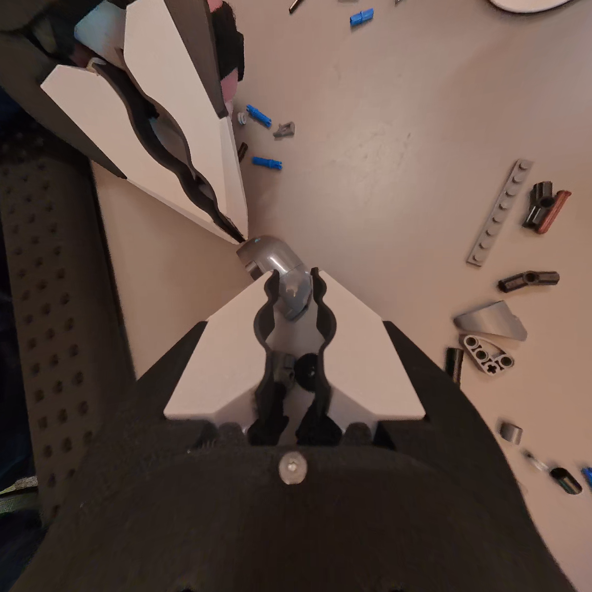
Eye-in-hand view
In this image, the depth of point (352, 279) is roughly 16.2 centimeters.
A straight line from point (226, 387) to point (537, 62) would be 24.0 centimeters long.
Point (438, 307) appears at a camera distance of 14.7 centimeters.
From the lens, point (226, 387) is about 6.9 centimeters away.
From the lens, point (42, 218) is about 21.6 centimeters away.
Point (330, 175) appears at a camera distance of 17.3 centimeters.
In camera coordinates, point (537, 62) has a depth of 14.5 centimeters.
